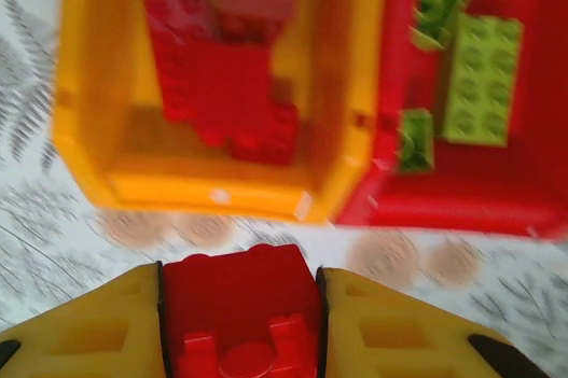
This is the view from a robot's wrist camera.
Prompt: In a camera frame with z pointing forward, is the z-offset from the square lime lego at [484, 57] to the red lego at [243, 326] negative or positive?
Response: negative

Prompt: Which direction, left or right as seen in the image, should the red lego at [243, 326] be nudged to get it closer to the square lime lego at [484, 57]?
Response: right

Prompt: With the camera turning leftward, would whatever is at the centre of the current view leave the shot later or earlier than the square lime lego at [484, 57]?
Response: later

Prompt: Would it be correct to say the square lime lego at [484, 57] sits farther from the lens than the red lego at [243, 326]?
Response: yes

